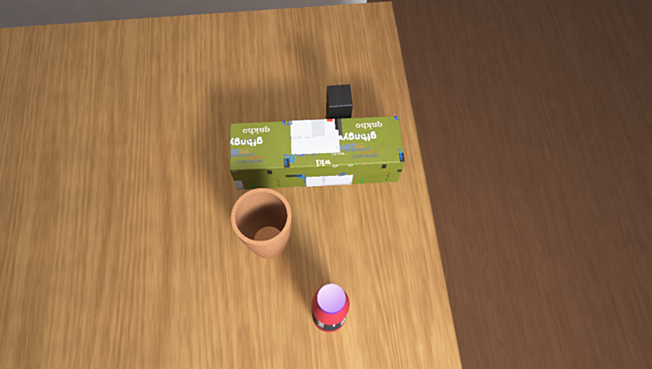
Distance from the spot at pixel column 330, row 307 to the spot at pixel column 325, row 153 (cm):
21 cm
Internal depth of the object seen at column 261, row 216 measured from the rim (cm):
10 cm
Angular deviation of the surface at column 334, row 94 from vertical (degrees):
90°
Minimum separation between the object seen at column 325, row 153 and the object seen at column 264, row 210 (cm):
4 cm
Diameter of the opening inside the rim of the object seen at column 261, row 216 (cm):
6 cm
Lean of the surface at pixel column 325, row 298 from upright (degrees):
90°
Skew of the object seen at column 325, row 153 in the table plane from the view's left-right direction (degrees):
3°
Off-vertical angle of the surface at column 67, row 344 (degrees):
90°
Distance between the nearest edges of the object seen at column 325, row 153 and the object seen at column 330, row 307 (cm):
16 cm
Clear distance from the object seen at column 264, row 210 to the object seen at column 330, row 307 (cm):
7 cm
